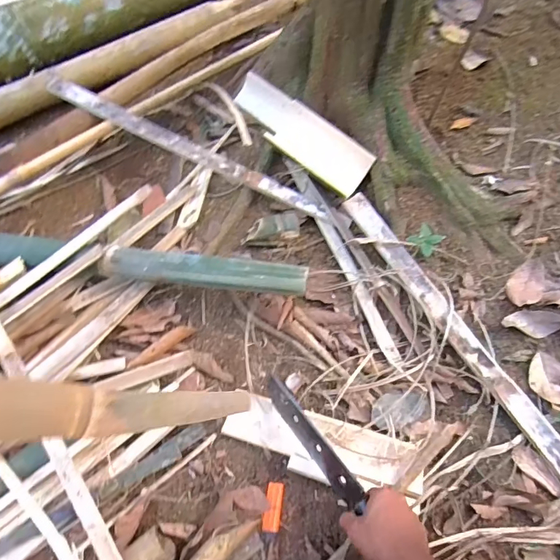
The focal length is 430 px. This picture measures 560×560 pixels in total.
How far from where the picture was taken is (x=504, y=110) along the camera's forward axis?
40.45 inches

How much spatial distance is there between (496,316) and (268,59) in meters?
0.677

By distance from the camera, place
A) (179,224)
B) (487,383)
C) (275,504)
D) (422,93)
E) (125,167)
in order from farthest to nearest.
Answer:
(422,93), (125,167), (179,224), (487,383), (275,504)

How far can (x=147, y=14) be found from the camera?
3.514 ft

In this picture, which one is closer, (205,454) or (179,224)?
(205,454)

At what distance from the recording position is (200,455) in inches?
26.09

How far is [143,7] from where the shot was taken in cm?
105.2

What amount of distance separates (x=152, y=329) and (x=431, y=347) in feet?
1.546

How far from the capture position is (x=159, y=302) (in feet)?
2.520

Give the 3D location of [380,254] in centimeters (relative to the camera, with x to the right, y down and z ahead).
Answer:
(19.0, -4.9, 81.0)

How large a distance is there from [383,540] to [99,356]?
1.615 feet

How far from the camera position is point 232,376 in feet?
2.388

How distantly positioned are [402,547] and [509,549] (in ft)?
0.814

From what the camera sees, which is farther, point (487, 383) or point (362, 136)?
point (362, 136)

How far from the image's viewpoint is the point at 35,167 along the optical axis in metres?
0.784

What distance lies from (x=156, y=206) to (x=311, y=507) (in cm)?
61.1

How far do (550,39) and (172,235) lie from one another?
3.947ft

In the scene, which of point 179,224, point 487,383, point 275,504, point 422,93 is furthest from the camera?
point 422,93

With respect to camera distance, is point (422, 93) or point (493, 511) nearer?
point (493, 511)

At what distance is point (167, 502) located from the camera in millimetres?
637

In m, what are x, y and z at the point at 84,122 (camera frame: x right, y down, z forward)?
(-0.372, -0.300, 0.818)

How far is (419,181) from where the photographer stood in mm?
848

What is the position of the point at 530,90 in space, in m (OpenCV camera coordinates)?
(0.627, -0.476, 1.078)
